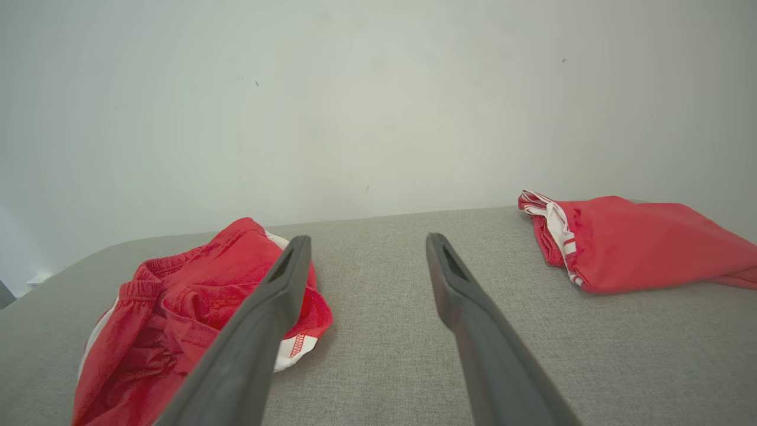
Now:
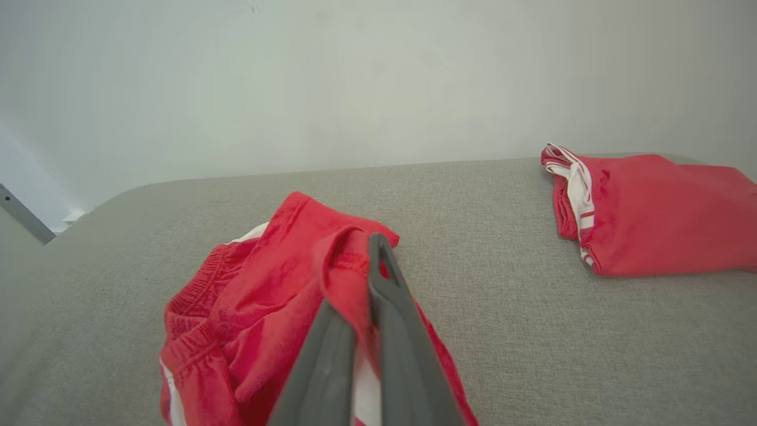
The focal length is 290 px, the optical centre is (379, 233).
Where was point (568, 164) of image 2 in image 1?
[543, 206]
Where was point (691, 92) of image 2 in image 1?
[633, 149]
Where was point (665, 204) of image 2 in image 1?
[631, 231]
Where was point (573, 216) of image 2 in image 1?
[557, 246]
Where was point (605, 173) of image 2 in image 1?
[577, 210]
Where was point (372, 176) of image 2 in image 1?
[368, 224]
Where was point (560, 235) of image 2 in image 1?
[548, 263]
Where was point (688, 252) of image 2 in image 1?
[660, 268]
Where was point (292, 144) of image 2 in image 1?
[285, 200]
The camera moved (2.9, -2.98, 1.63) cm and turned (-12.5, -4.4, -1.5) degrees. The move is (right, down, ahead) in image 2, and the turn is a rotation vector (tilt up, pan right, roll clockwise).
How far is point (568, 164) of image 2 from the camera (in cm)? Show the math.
In image 1: (543, 206)
Lens distortion: small
With the camera's turn undone = (543, 206) rotated by (12.5, 4.4, 1.5) degrees = (584, 142)
Shift in y = 142 - 164 = -22 px
Pixels from centre = 142 - 233 = -91 px
Depth = (focal length · move down - pixels from centre · move ahead) / shift = (290 · (-2.98) - (-91) · 1.63) / (-22) = (-864.2 - (-148.33)) / (-22) = -715.87 / (-22) = 32.5 cm
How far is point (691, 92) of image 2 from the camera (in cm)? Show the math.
In image 1: (633, 149)
Lens distortion: too large to triangulate
Depth ≈ 43.5 cm
